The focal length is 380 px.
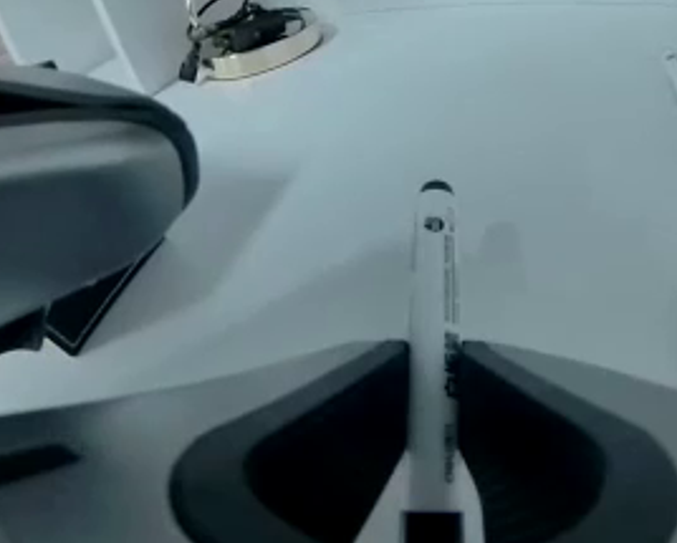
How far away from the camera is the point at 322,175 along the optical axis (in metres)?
0.234

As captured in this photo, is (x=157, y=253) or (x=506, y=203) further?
(x=157, y=253)

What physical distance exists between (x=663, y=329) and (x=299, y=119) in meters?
0.272

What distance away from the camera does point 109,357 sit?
7.72 inches

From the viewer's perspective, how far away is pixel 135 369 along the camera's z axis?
18.7 cm

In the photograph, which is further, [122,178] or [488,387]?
[488,387]

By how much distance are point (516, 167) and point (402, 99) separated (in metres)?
0.118

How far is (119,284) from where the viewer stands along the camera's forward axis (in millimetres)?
216

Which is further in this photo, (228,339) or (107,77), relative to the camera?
(107,77)

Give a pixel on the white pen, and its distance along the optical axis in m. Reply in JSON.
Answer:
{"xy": [435, 271], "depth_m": 0.128}

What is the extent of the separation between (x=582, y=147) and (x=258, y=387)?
0.205 metres

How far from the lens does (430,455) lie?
4.42 inches

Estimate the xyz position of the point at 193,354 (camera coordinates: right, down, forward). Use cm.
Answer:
(-6.6, 3.9, 18.3)

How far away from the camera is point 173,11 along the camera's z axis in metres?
0.395

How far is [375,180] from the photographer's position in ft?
0.711

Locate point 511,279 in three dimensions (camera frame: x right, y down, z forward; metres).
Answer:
(0.072, 0.006, 0.154)

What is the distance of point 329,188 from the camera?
0.225m

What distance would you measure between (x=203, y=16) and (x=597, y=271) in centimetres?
53.8
